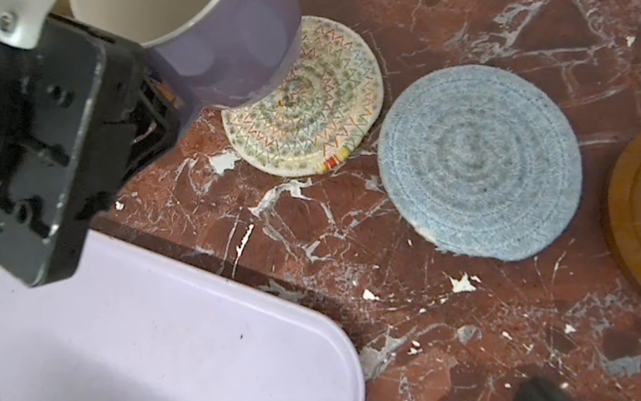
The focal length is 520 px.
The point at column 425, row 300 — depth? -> 31.0 cm
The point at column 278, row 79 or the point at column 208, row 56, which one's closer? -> The point at column 208, row 56
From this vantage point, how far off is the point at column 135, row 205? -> 34.5 cm
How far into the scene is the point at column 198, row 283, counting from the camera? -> 32.4 cm
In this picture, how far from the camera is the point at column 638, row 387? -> 29.0 cm
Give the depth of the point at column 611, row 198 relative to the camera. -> 29.7 cm
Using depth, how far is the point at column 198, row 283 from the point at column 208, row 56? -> 16.4 cm
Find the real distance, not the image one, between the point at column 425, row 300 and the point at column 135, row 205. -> 19.0 cm
